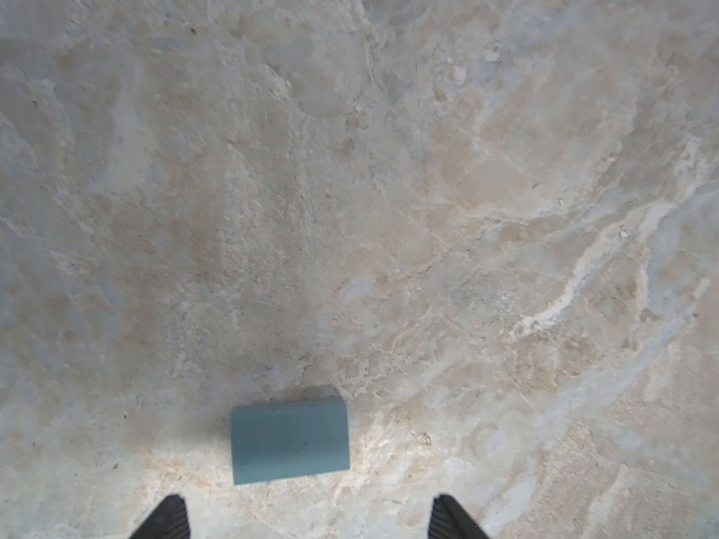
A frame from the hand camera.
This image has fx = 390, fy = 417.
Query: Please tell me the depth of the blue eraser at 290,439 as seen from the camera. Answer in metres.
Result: Maybe 0.143 metres.
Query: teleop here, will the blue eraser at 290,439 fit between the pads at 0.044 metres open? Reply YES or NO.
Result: YES
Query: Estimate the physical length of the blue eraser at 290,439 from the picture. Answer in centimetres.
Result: It comes to about 4.3 centimetres.
